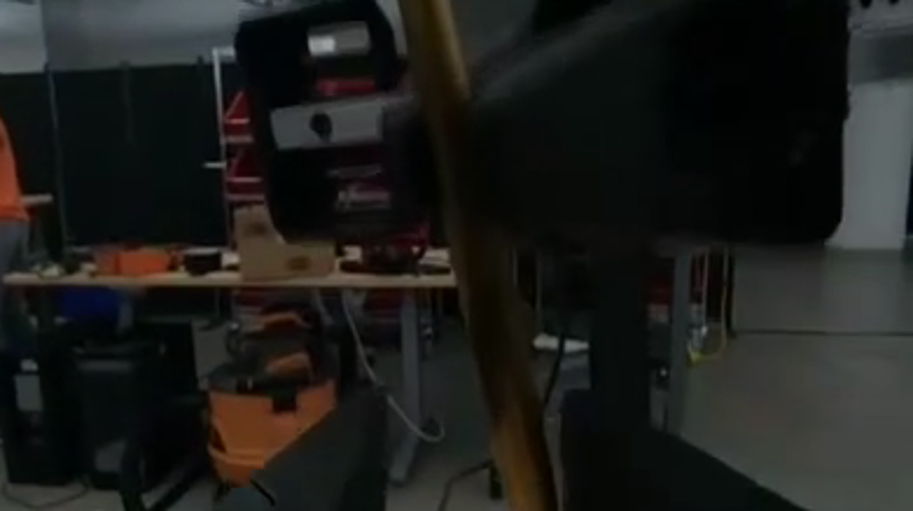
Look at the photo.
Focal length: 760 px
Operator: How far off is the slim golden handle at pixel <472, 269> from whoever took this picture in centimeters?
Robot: around 8.6 centimeters
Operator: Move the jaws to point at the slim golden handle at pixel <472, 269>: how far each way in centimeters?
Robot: left by 0.4 centimeters, up by 2.9 centimeters
